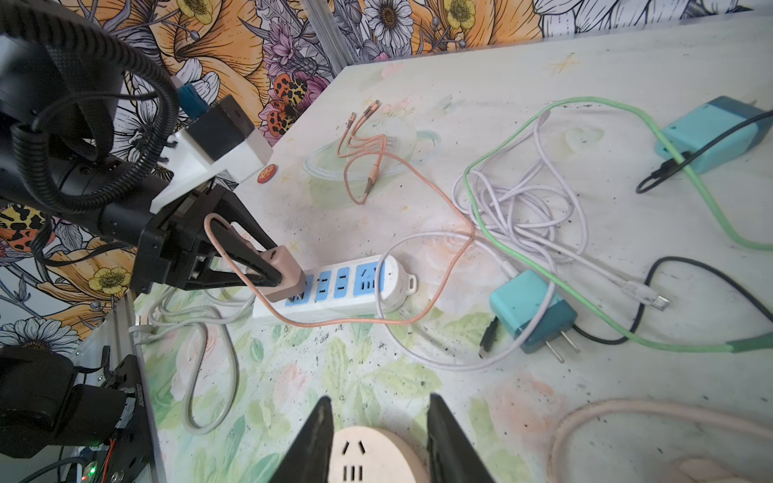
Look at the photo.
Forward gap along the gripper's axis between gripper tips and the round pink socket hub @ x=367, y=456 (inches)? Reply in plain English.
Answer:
The round pink socket hub @ x=367, y=456 is 2.0 inches ahead.
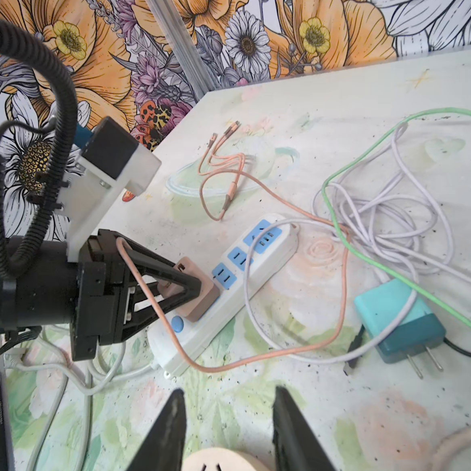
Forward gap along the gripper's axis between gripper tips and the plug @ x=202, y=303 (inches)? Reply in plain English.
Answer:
The plug @ x=202, y=303 is 5.8 inches ahead.
